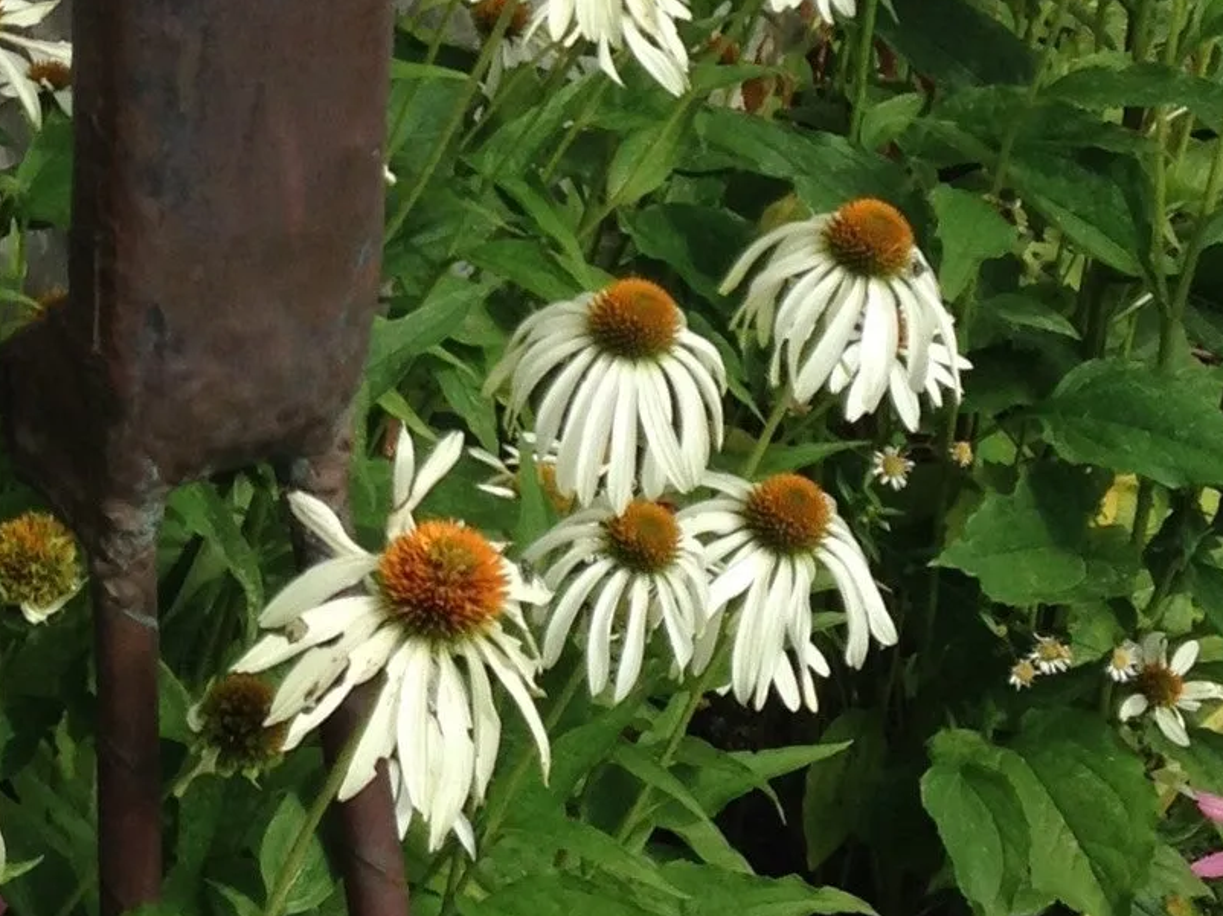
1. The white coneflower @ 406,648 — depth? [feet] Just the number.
4
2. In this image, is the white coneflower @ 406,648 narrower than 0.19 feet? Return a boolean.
False
